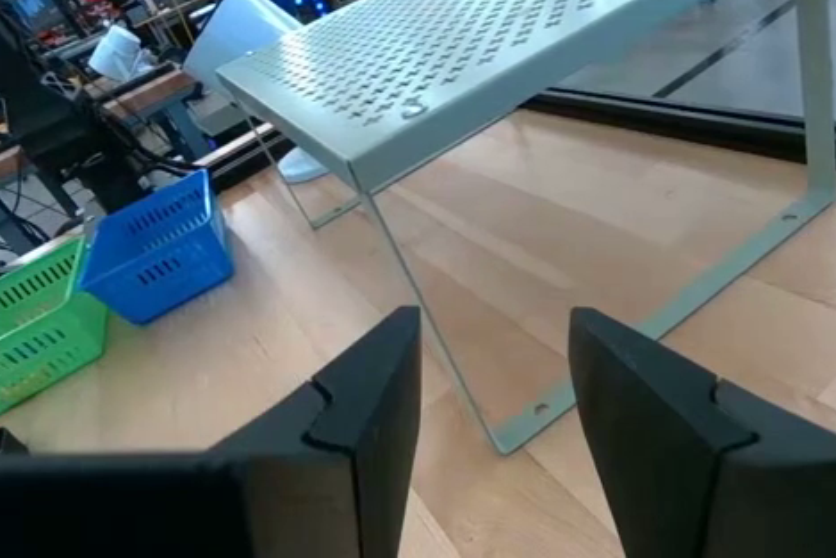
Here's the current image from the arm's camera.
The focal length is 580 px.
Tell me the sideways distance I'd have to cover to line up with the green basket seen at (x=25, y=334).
left 318 mm
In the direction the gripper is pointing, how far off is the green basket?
268 mm
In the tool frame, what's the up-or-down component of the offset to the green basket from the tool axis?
down 159 mm
